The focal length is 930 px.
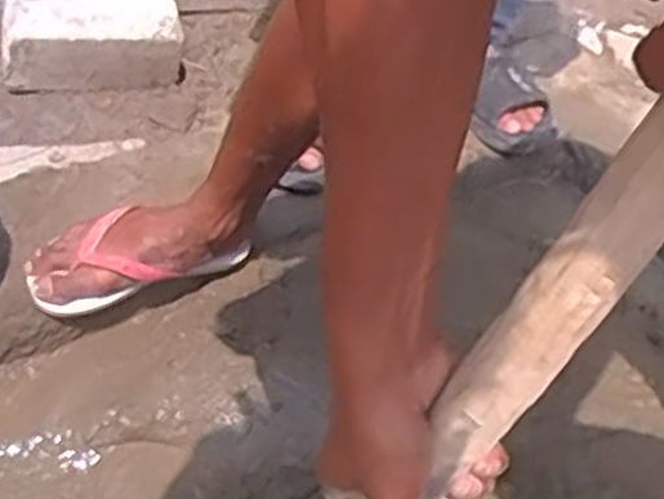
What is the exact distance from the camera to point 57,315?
0.913 meters

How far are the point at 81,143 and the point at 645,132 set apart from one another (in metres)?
0.934

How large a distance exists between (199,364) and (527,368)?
540 millimetres

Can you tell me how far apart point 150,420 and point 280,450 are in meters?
0.130

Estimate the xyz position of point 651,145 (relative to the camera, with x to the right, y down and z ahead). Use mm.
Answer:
(119, -39, 379)

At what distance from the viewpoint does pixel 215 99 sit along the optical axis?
1.320m

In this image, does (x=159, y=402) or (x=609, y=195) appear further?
(x=159, y=402)

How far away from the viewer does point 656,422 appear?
91.0 cm

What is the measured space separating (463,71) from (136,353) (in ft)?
2.085

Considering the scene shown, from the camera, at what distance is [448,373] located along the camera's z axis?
1.531 feet

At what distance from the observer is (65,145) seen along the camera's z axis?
1.193 metres

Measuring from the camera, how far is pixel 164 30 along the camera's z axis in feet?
4.186

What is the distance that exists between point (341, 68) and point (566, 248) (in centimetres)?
12.4

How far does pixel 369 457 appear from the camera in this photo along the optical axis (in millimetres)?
458

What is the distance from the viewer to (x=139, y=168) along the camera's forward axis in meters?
1.069

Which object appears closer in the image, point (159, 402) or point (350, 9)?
point (350, 9)

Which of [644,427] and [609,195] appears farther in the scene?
[644,427]

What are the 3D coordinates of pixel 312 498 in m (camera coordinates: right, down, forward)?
(-0.018, 0.223, 0.827)

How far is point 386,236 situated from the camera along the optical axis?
1.392 feet

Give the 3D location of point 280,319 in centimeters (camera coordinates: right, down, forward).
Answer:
(-5.4, 7.2, 96.0)

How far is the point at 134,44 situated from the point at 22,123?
0.184 meters
